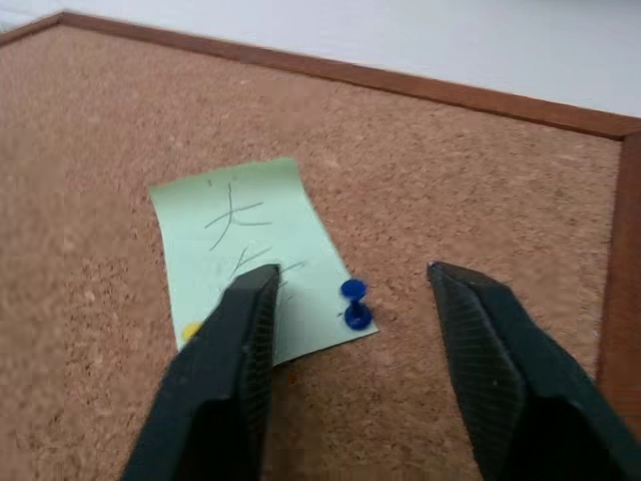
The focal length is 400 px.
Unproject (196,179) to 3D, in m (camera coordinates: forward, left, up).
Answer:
(0.145, 0.044, 0.023)

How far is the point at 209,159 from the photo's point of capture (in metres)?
0.155

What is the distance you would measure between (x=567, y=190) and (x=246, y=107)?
0.442 feet

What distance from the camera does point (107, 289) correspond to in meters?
0.114

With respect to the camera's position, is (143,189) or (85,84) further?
(85,84)

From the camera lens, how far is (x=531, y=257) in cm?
11.5

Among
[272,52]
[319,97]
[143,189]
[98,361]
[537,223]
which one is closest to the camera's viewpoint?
[98,361]

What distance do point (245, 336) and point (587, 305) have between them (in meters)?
0.089

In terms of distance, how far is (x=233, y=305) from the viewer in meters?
0.087

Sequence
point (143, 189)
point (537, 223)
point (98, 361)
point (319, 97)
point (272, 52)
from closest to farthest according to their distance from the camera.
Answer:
point (98, 361)
point (537, 223)
point (143, 189)
point (319, 97)
point (272, 52)

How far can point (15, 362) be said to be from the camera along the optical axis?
100 millimetres

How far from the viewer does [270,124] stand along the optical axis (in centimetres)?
17.1

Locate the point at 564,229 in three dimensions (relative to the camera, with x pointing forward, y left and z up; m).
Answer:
(0.121, -0.077, 0.003)

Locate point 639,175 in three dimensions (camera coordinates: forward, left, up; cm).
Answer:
(13.5, -11.2, 2.3)

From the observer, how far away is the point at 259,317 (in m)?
0.085

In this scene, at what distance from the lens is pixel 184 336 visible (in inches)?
4.02

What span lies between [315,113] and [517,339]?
13.3 cm

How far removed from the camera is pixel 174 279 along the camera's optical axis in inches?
4.54

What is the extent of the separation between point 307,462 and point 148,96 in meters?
0.184

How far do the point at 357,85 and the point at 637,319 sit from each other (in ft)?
0.480

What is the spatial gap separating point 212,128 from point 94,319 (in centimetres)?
9.6

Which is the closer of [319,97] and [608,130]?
[608,130]

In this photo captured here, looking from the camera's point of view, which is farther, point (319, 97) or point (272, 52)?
point (272, 52)
